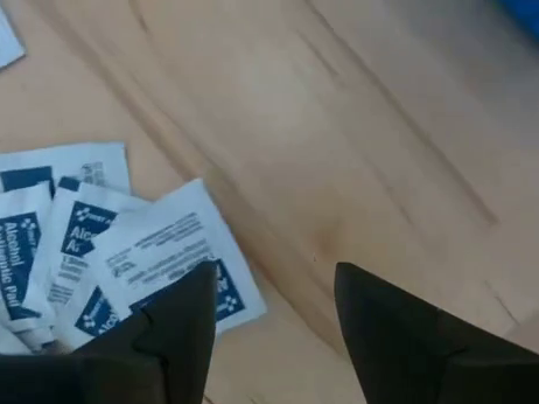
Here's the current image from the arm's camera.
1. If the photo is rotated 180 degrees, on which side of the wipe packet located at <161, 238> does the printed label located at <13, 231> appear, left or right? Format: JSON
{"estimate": "right"}
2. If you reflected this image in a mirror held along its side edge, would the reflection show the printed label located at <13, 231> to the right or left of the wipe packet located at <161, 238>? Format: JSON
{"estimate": "right"}
